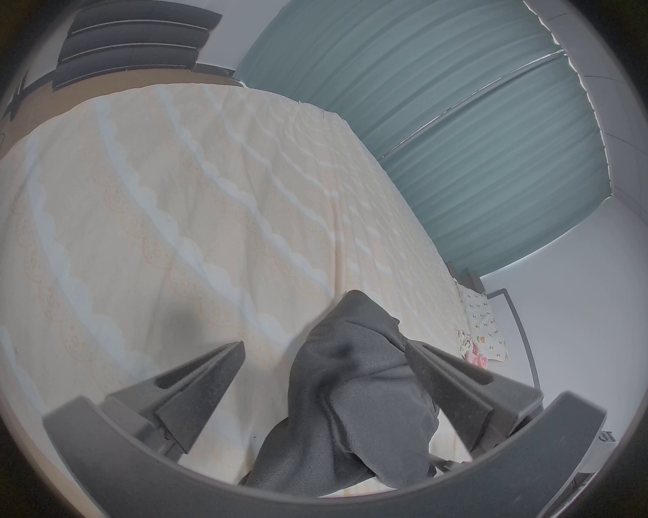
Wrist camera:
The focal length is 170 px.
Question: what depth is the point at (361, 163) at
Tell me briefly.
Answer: Approximately 60.1 centimeters.

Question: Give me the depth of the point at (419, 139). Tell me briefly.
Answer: 107.6 centimeters.

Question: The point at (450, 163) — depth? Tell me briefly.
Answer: 109.1 centimeters from the camera.

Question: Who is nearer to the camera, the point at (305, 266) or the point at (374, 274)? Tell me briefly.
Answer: Going with the point at (305, 266).

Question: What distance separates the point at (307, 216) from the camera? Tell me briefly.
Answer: Looks like 21.7 centimeters.

